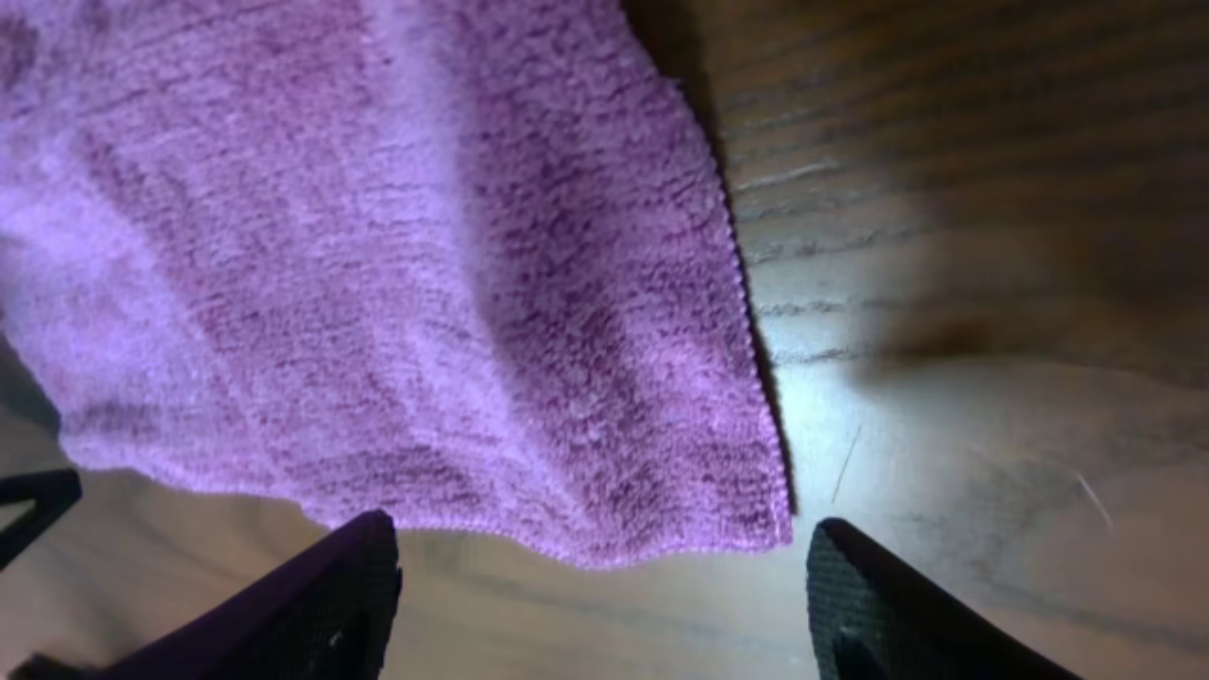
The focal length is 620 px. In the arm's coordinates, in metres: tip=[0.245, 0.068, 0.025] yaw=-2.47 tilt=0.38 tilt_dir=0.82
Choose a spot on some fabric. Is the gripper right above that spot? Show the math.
Fabric: at (371, 284)
Going straight down, the gripper lands at: (666, 432)
Error right in the image ≈ -0.076 m
Error up in the image ≈ 0.018 m
Image right, in the arm's axes = (cos(yaw), sin(yaw)) = (cos(-2.47), sin(-2.47)) = (-0.783, -0.622)
Image up, in the arm's axes = (-sin(yaw), cos(yaw)) = (0.622, -0.783)
Move = error right · image right + error up · image up = -0.076 · (-0.783, -0.622) + 0.018 · (0.622, -0.783) = (0.071, 0.033) m
Target = tip + move = (0.245, 0.068) + (0.071, 0.033) = (0.316, 0.101) m
Distance to move = √(0.071² + 0.033²) = 0.078 m
Lined up (within 0.02 m)? 0.078 ≥ 0.02, so no
